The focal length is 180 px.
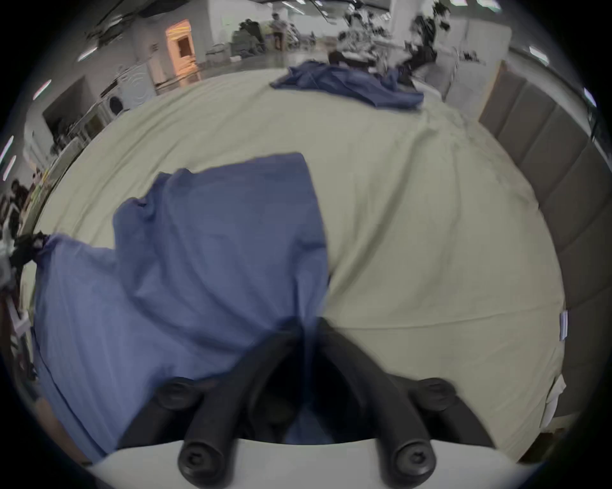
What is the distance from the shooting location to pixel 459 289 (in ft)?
0.384

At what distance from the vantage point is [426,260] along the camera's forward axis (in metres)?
0.127

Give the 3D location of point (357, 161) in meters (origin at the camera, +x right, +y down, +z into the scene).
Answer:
(0.055, -0.088, 0.173)

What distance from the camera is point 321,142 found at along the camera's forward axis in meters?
0.186

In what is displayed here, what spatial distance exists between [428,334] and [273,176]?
0.174 meters

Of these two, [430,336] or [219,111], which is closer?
[430,336]

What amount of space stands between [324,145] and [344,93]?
0.751 feet

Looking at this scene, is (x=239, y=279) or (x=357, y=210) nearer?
(x=239, y=279)

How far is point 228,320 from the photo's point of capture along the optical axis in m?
0.097

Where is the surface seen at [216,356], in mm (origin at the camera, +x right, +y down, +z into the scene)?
(-53, 66, 85)

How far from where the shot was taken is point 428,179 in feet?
0.563

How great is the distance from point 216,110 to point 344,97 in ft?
0.783

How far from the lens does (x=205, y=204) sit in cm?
12.8

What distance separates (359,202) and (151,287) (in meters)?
0.182

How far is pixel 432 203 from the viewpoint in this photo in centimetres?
15.5

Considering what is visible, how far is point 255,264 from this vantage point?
11.0cm

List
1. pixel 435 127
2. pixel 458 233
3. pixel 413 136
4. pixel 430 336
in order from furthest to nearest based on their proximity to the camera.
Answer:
pixel 435 127 > pixel 413 136 > pixel 458 233 > pixel 430 336

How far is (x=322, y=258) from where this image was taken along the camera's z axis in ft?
0.385

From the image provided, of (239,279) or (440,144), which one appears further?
(440,144)

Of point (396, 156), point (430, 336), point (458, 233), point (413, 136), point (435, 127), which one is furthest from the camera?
point (435, 127)

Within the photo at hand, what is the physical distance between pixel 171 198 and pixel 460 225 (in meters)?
0.286

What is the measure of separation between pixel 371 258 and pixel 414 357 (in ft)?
0.262

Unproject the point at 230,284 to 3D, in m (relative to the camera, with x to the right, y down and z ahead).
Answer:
(-0.047, 0.025, 0.105)
